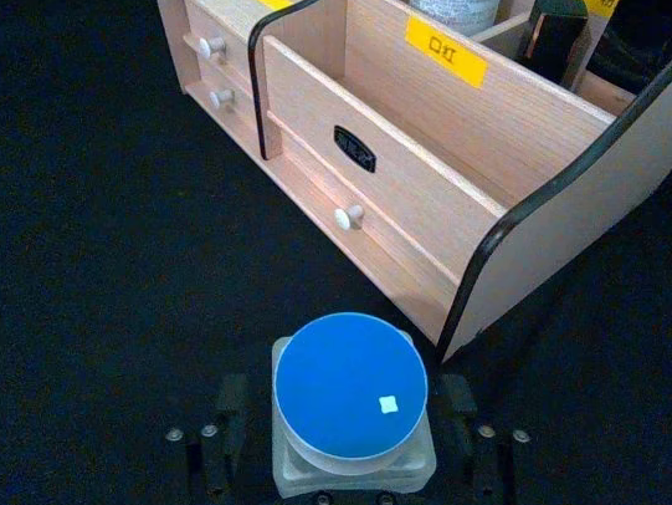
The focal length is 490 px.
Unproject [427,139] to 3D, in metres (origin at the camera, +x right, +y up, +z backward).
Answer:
(0.050, 0.062, -0.267)

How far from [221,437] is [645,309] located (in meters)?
0.228

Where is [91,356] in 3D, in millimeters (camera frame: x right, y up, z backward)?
(-120, -51, -237)

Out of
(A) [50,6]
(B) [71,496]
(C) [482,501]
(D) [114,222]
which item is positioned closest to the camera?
(C) [482,501]

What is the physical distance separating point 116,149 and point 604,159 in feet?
0.958

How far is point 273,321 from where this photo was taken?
0.252m

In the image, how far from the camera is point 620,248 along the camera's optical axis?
0.918ft

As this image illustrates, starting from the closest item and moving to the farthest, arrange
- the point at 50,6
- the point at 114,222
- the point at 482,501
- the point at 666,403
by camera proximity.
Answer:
the point at 482,501
the point at 666,403
the point at 114,222
the point at 50,6

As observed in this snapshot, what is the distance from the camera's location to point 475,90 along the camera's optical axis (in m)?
0.225

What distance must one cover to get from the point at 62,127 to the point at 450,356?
30.6 cm

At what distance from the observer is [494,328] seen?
0.248 m

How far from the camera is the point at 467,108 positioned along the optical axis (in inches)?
9.27

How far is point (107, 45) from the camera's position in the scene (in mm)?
409

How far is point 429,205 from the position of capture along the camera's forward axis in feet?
0.665

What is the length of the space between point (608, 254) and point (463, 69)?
0.448 ft

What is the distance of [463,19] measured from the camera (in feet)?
0.765

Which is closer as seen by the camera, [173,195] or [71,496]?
[71,496]

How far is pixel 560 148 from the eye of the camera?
0.205 metres

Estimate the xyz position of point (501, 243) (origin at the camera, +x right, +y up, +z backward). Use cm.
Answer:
(5.6, 0.3, -16.8)

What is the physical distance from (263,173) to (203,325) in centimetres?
11.4

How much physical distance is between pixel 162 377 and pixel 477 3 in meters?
0.232

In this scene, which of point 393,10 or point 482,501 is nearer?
point 482,501

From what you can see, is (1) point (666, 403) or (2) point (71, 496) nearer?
(2) point (71, 496)
